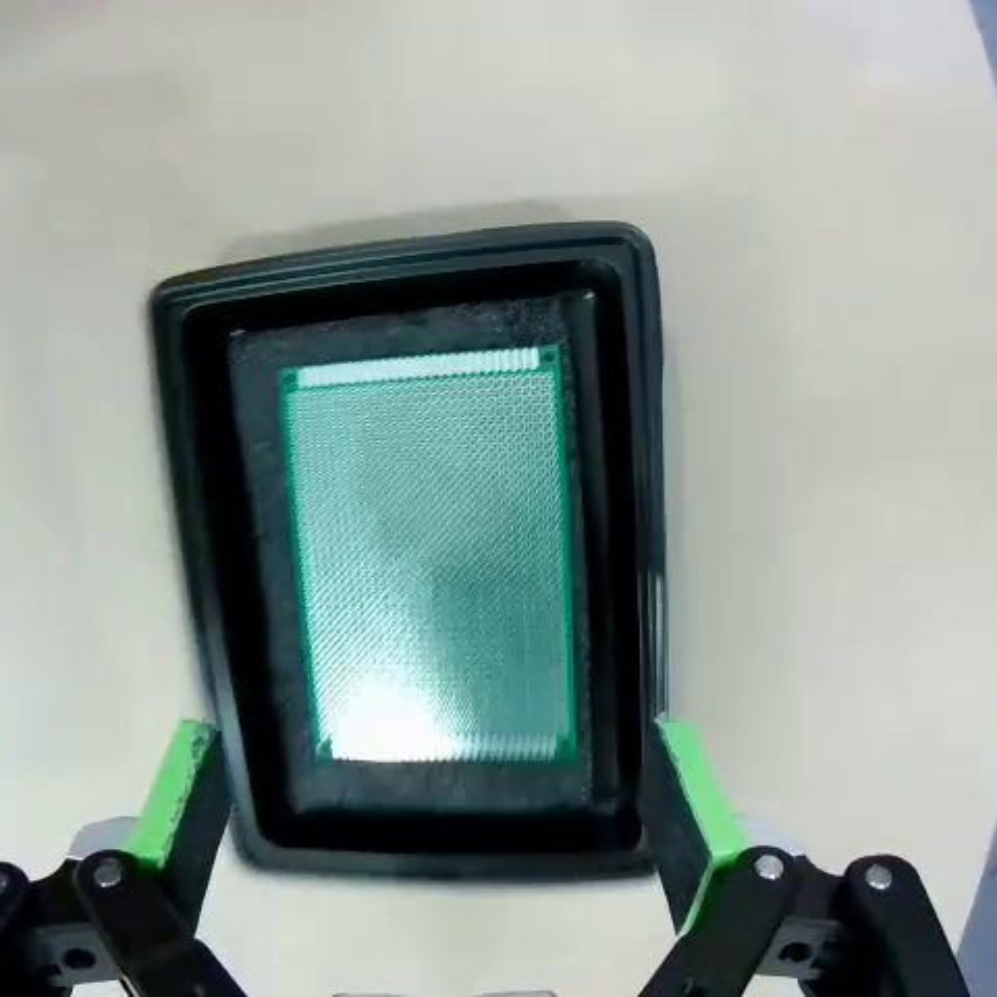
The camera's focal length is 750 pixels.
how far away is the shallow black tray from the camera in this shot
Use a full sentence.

The depth of the shallow black tray is 8 in.

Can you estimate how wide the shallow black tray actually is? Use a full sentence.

The estimated width of the shallow black tray is 5 in.

